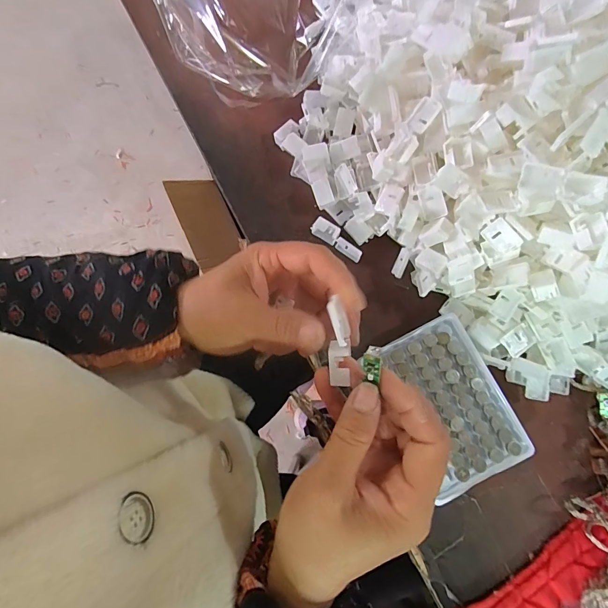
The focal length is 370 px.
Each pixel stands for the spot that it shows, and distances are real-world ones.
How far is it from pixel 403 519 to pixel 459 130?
28.3cm

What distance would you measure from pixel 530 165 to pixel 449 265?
0.301 feet

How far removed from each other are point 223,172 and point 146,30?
198 millimetres

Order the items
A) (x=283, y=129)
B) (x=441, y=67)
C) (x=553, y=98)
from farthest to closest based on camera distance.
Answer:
(x=283, y=129), (x=441, y=67), (x=553, y=98)

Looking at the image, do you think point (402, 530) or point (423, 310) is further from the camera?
point (423, 310)

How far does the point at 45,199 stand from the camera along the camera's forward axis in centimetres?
117.6

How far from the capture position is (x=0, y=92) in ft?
4.060

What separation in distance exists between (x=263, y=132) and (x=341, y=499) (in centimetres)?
34.4

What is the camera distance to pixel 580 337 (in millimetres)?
313

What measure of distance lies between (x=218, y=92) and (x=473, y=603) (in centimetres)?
51.9

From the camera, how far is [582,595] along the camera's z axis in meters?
0.303

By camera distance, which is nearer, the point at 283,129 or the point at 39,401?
the point at 39,401

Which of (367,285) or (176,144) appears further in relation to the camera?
(176,144)

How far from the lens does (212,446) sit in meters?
0.276

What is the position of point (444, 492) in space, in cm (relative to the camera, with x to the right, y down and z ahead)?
(11.3, 15.1, 29.9)

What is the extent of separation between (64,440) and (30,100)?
4.968 feet

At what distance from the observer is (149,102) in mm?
1214

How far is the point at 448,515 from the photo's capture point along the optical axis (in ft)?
1.048

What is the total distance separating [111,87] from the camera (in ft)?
4.086

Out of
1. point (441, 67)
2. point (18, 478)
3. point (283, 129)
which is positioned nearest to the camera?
point (18, 478)

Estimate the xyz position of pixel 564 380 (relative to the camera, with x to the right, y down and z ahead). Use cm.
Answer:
(23.7, 6.9, 33.9)

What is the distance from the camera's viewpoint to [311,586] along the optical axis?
0.194m

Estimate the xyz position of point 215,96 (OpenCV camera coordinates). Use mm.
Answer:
(-95, -221, 397)
